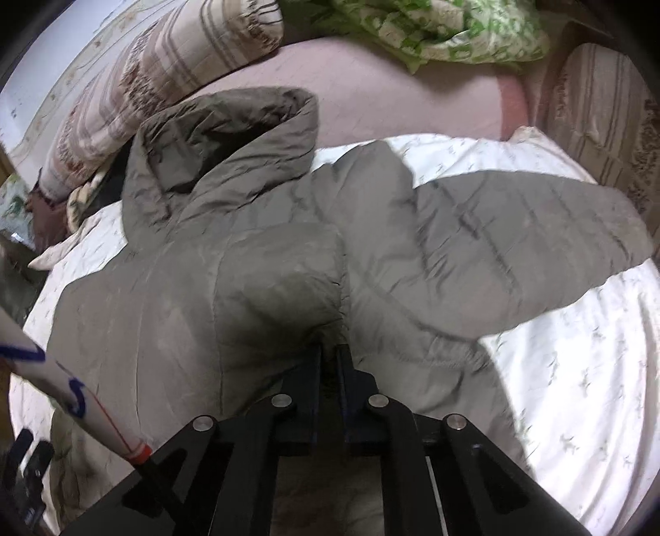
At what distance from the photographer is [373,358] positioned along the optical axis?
14.3 centimetres

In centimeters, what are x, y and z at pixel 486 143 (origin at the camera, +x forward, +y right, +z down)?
(32.2, 27.9, -24.2)

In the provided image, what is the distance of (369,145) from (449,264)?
0.124 metres

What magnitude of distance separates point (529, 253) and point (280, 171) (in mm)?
277

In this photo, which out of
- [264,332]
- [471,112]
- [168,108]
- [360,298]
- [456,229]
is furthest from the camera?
[471,112]

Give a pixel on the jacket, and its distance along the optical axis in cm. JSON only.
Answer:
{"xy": [248, 280], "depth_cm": 12.9}

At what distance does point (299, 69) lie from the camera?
30.5 centimetres

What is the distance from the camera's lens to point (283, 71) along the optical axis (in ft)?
1.009

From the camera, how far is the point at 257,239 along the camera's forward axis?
5.87 inches

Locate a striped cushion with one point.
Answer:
(598, 124)

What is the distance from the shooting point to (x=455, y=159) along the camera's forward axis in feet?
0.983

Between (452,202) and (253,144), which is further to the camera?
(253,144)

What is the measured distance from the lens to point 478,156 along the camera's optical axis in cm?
29.7

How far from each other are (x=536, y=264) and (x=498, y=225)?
4.9 centimetres

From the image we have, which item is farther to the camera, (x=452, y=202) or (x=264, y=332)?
(x=452, y=202)

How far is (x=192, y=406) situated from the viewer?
0.117 m

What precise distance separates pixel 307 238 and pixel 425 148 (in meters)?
0.304

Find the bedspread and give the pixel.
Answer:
(578,371)

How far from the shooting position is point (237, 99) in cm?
25.0

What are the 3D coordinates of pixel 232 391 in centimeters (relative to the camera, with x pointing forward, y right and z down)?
(12.0, -4.9, 5.8)
